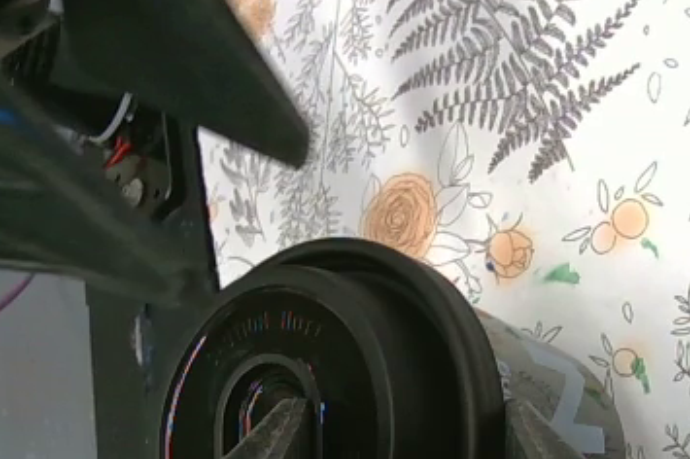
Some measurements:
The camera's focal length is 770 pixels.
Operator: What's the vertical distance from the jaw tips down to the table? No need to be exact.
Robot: 91 millimeters
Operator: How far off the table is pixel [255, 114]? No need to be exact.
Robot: 98 millimeters
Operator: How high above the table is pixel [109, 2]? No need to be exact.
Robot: 131 millimeters
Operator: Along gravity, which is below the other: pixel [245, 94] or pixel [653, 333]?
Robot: pixel [653, 333]
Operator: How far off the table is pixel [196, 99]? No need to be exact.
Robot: 107 millimeters
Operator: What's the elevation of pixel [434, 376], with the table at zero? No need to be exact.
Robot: 96 millimeters
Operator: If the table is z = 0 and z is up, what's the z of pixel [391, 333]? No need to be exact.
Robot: 103 millimeters
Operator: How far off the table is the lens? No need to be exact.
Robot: 201 millimeters
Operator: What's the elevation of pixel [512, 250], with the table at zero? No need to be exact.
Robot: 0 millimeters
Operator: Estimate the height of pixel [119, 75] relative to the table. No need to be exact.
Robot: 120 millimeters
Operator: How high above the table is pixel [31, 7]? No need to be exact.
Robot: 142 millimeters
